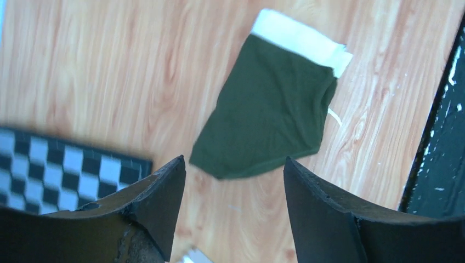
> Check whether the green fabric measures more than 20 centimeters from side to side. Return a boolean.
false
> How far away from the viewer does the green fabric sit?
Close to 32.9 centimeters.
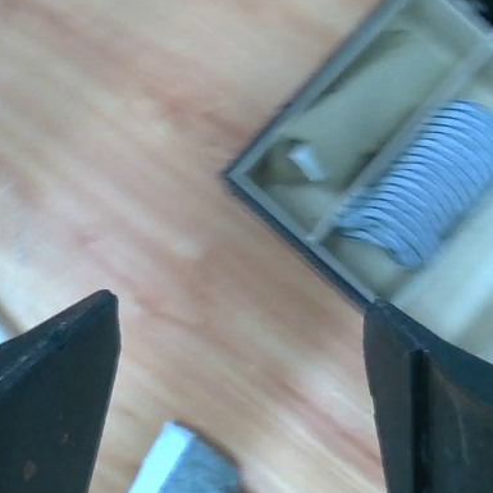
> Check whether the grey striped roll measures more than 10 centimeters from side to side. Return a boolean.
false
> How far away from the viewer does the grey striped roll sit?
Close to 30.1 centimeters.
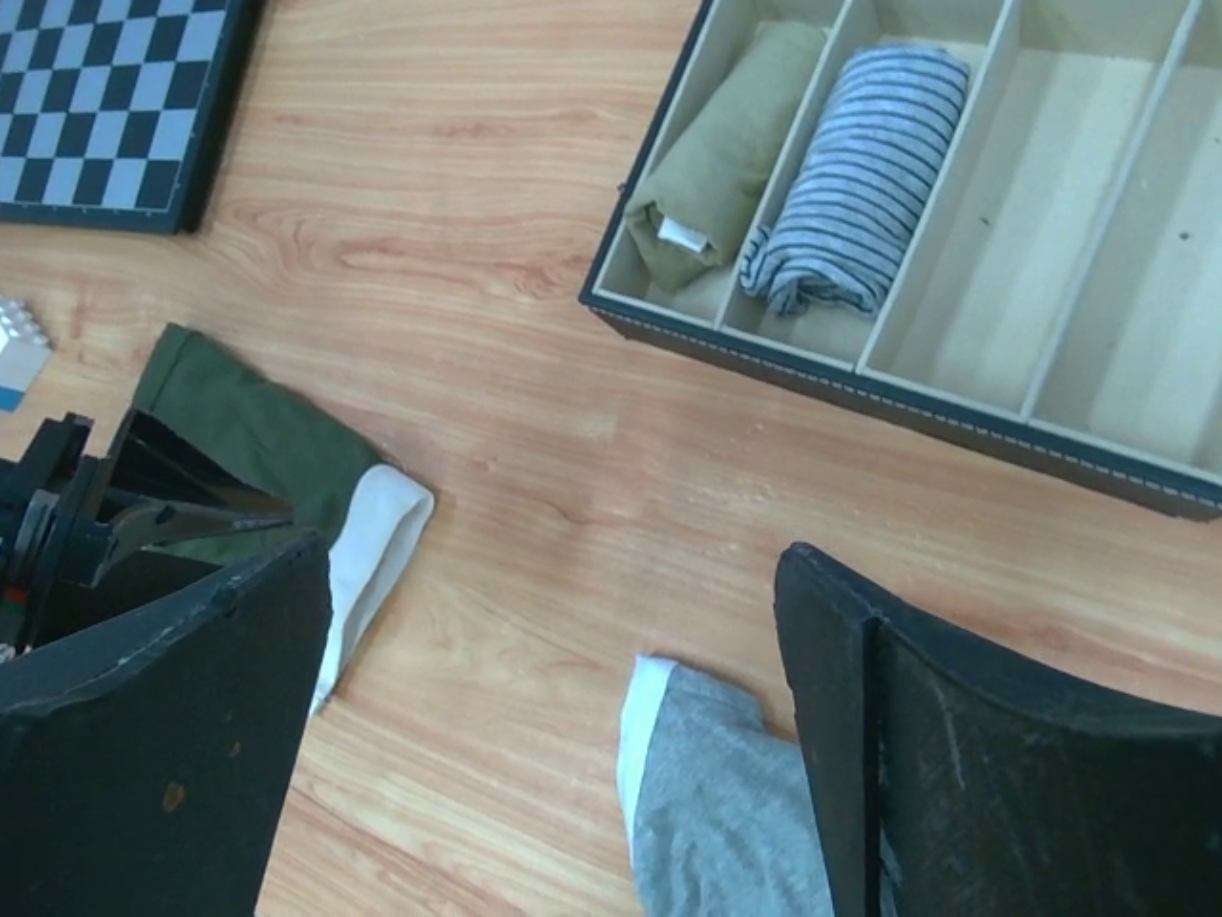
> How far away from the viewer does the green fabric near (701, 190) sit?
Close to 33.3 centimeters.
